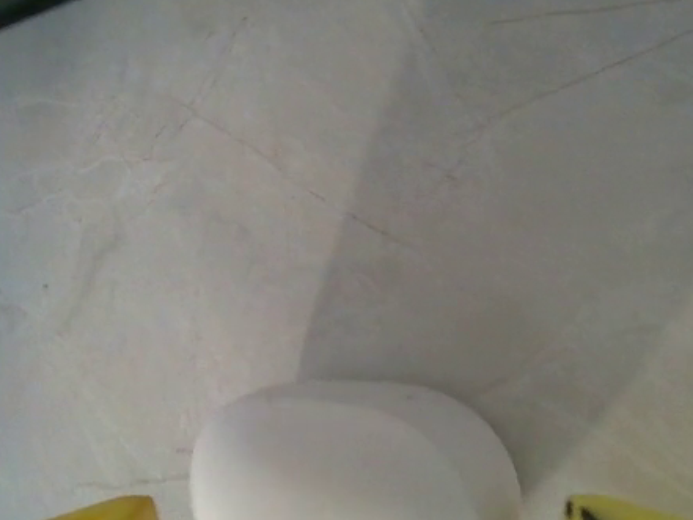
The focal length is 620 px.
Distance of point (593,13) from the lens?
96 millimetres
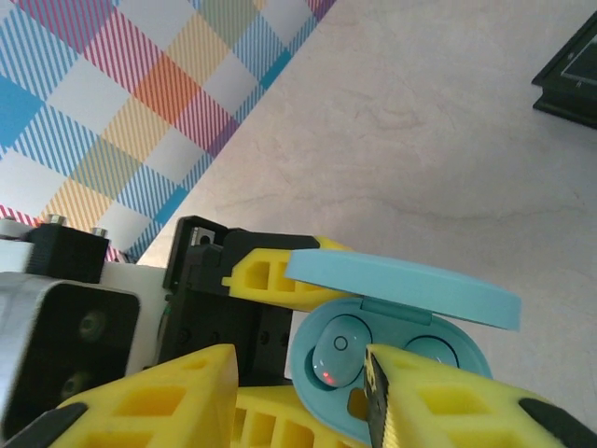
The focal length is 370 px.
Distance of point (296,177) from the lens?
550 millimetres
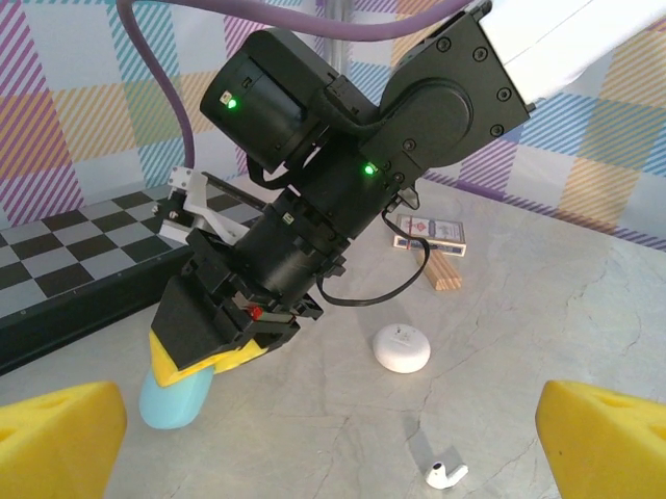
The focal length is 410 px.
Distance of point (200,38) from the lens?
597 millimetres
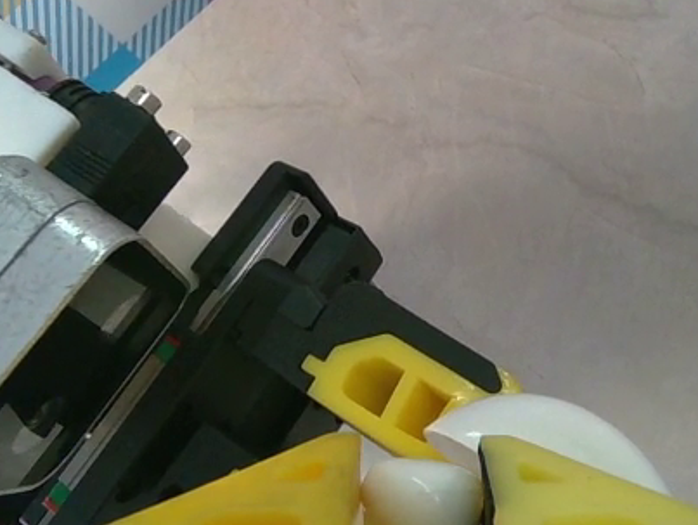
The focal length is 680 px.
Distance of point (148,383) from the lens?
149 millimetres
